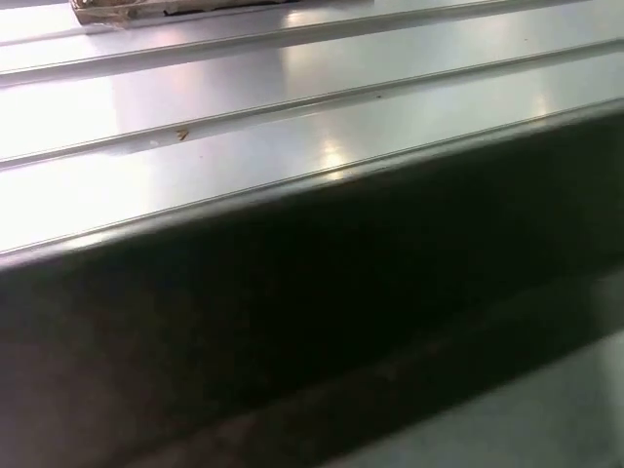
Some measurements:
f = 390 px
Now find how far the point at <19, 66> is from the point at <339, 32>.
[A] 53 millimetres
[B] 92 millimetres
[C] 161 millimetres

C

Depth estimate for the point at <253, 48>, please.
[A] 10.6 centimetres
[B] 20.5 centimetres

B

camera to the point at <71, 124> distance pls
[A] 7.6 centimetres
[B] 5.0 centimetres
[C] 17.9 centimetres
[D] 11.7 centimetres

C

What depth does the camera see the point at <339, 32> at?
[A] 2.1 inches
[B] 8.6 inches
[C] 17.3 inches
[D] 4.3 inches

B

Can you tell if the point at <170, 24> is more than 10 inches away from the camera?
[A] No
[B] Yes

A

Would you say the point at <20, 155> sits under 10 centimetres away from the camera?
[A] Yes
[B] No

B

